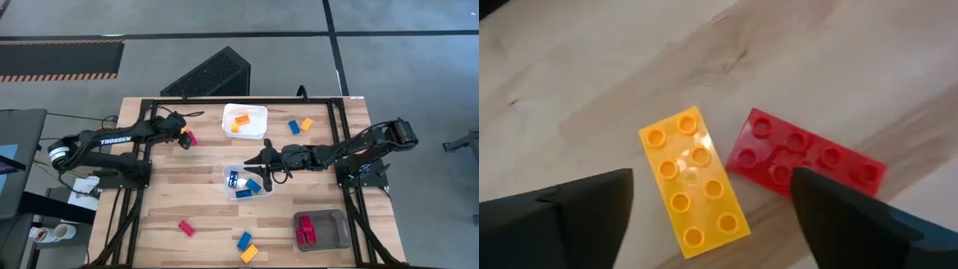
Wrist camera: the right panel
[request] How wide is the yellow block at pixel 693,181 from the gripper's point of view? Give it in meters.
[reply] 0.032 m
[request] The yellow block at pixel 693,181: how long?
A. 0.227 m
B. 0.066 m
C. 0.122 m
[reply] B
